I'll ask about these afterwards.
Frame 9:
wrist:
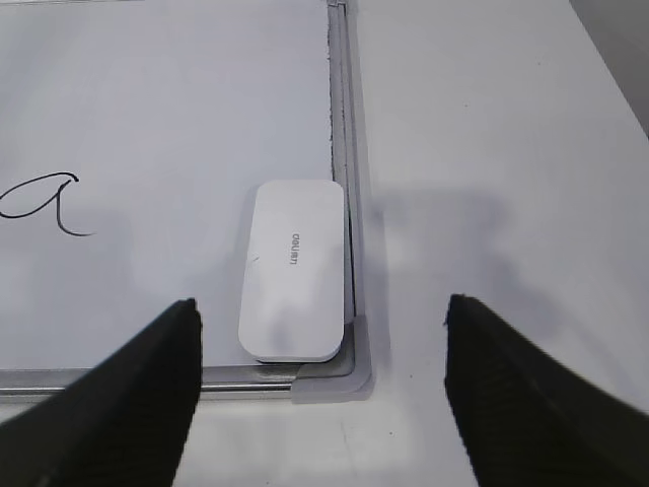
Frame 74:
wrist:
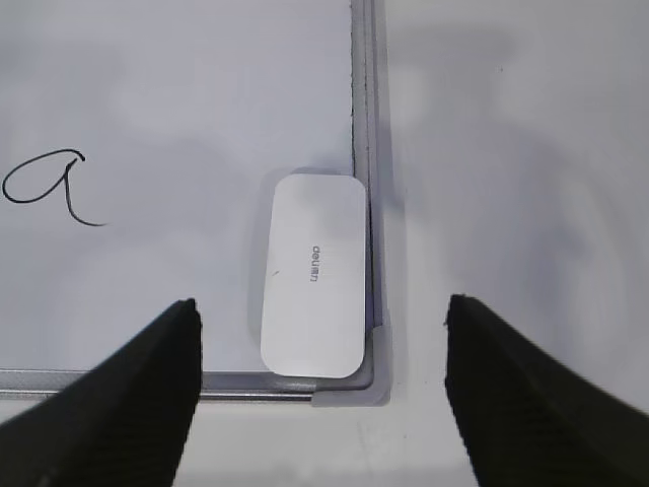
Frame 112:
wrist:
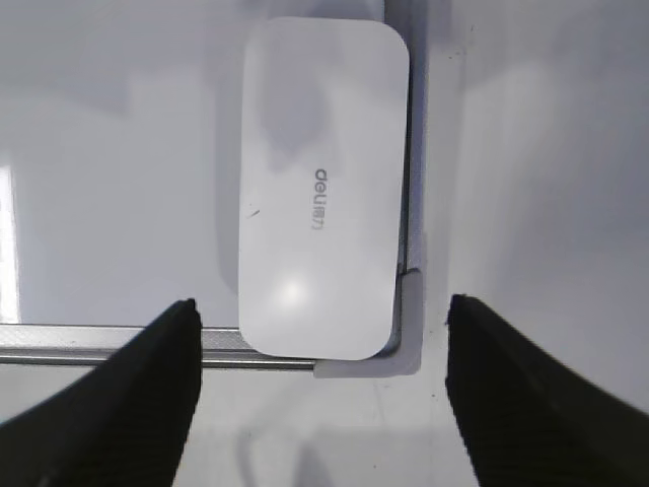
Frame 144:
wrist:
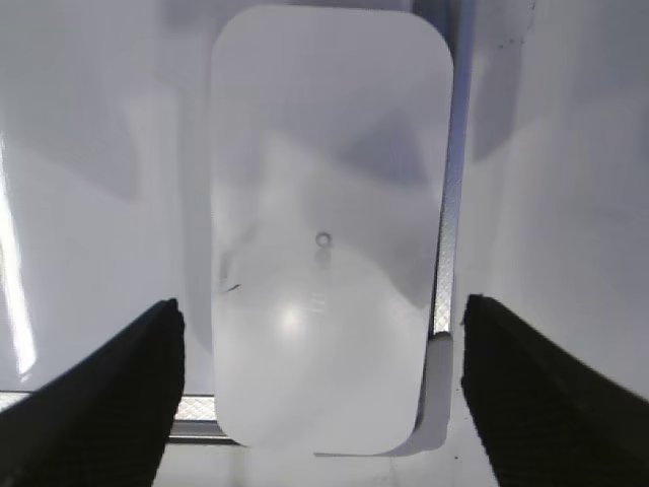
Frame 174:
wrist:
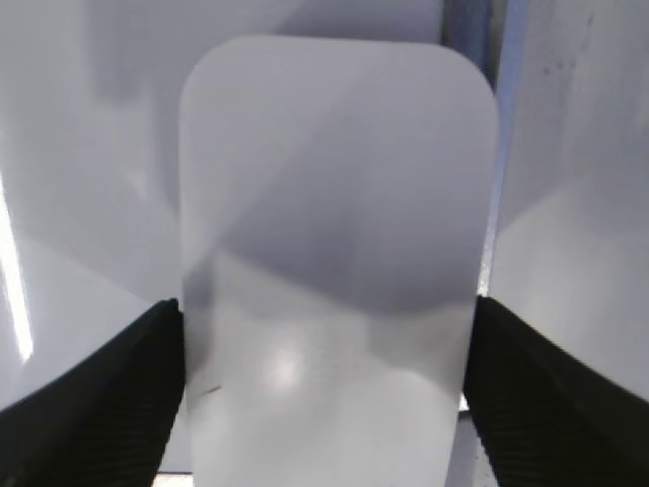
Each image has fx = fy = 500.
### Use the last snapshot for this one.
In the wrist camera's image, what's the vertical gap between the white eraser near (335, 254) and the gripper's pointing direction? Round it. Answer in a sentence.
Aligning the fingers with the white eraser near (335, 254), as seen in the wrist camera, takes a vertical move of 3cm up.

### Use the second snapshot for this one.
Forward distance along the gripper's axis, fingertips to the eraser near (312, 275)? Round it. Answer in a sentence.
Along the gripper's pointing direction, the eraser near (312, 275) lies ahead of the fingertips by 16cm.

